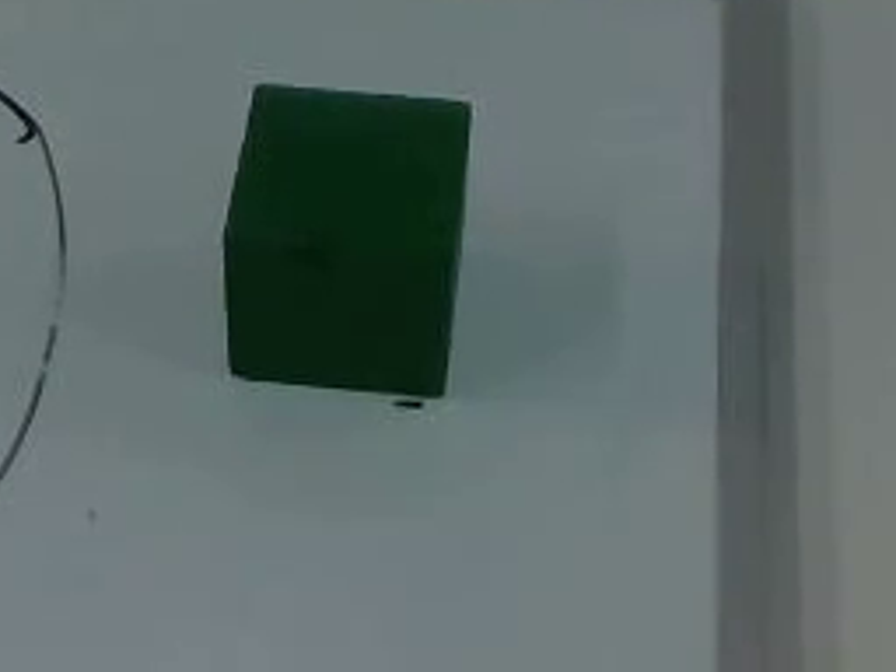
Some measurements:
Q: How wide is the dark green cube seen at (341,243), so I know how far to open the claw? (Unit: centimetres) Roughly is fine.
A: roughly 5 centimetres
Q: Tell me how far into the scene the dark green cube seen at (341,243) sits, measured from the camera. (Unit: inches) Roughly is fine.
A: roughly 18 inches
